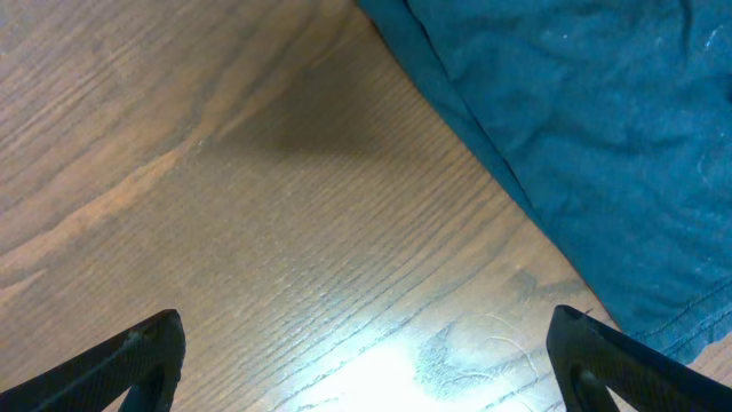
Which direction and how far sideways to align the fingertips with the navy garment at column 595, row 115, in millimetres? Right by 143 millimetres
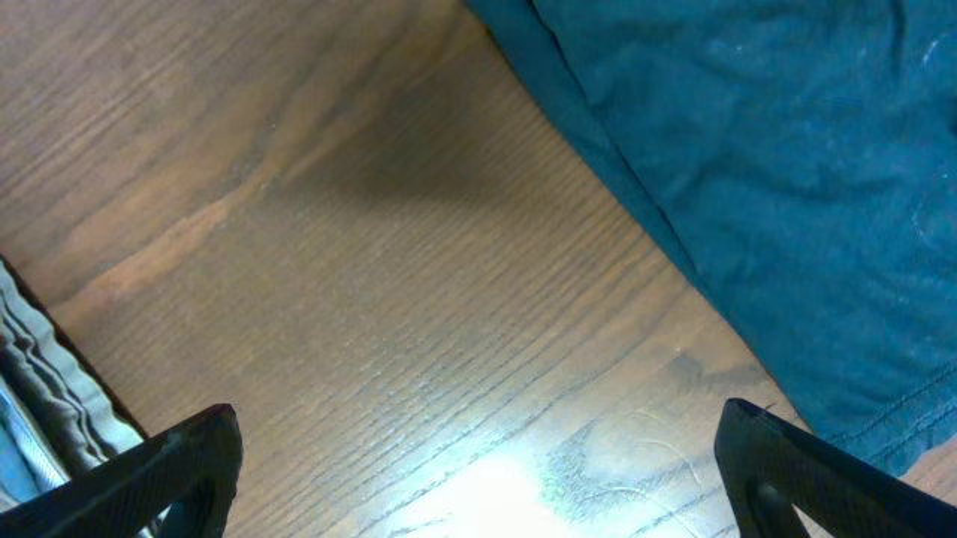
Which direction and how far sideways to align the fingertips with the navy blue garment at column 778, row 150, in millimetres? Right by 143 millimetres
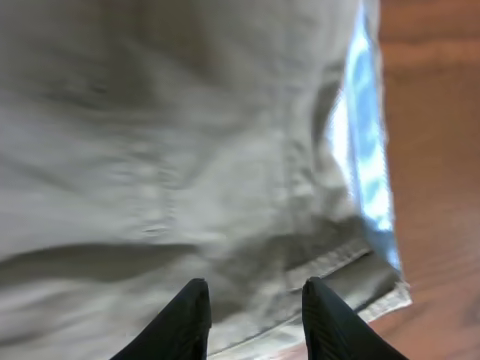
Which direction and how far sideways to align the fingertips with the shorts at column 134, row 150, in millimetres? Left by 64 millimetres
